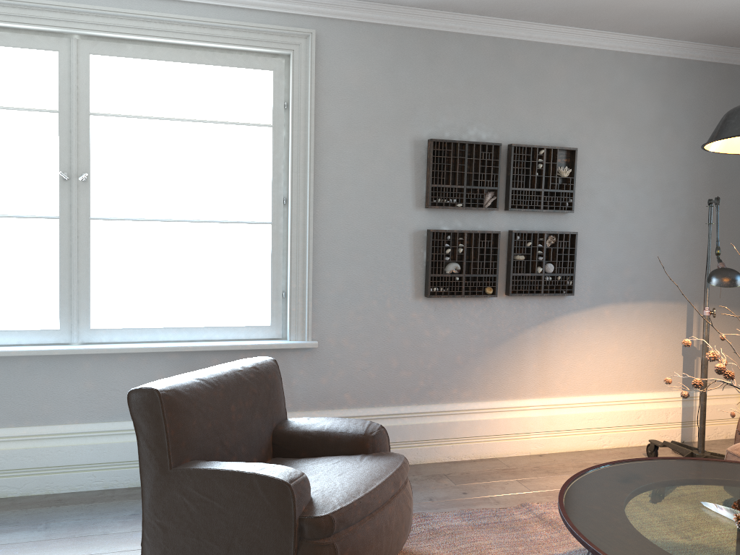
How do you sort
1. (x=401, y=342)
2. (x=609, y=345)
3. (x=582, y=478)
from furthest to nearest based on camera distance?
(x=609, y=345)
(x=401, y=342)
(x=582, y=478)

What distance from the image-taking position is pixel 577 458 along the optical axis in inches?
161

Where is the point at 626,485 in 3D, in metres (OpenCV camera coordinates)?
(0.92, 0.76, 2.30)

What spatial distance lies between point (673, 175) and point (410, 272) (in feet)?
6.63

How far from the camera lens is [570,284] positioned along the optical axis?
4.16 m

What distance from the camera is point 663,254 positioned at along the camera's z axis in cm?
441

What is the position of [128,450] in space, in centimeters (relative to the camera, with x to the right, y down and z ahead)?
(-131, 96, 348)

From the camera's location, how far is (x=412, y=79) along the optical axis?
3862mm

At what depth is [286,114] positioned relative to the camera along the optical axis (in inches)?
147

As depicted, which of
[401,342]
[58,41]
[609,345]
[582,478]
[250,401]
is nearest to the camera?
[582,478]

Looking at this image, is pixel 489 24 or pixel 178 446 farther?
pixel 489 24

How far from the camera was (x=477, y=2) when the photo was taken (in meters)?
3.67

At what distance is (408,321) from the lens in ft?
12.9

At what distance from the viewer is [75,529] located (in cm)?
297

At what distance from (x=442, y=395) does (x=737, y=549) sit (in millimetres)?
2265

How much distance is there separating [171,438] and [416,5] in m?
2.75

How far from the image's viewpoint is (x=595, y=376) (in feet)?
14.1

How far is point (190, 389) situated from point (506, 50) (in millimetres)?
2855

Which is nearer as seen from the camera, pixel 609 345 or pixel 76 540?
pixel 76 540

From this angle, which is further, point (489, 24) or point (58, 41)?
point (489, 24)

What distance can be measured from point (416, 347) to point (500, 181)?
1.17 metres

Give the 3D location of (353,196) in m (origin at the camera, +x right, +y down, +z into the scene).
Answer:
(-0.10, -0.45, 3.80)

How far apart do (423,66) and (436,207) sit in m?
0.85
